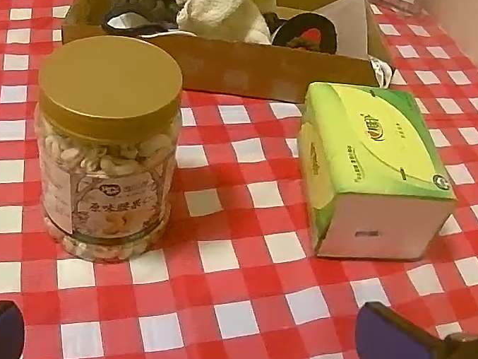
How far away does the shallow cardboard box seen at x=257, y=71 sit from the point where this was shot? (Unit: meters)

0.511 meters

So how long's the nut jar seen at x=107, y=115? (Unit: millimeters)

164 millimeters

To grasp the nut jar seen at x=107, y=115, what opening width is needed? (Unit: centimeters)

9.0 centimeters

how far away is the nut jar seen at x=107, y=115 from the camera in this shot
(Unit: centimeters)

30.1 centimeters

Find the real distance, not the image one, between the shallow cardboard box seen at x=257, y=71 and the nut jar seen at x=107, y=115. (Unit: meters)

0.249 meters

